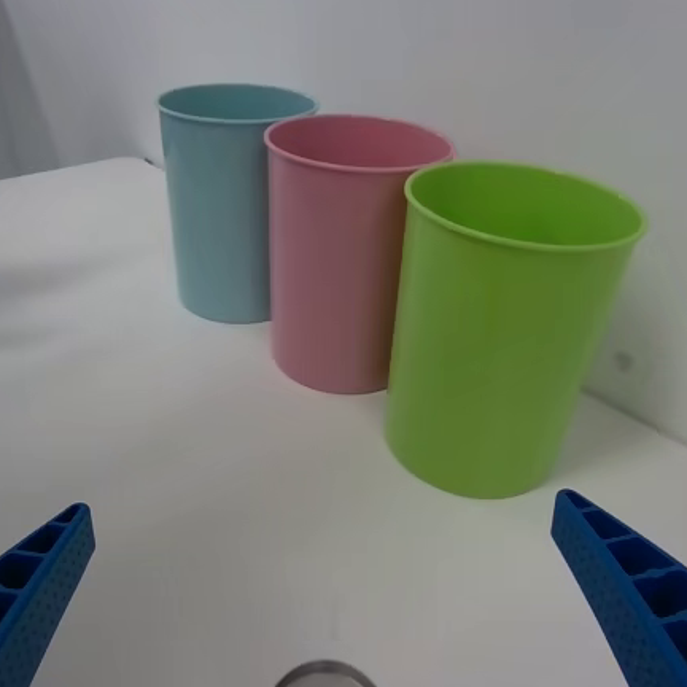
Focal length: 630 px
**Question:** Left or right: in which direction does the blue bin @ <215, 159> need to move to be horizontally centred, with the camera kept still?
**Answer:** Right.

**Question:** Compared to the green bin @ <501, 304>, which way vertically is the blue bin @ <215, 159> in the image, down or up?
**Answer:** Up.

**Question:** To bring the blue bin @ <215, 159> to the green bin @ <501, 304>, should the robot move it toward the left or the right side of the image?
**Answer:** Right.

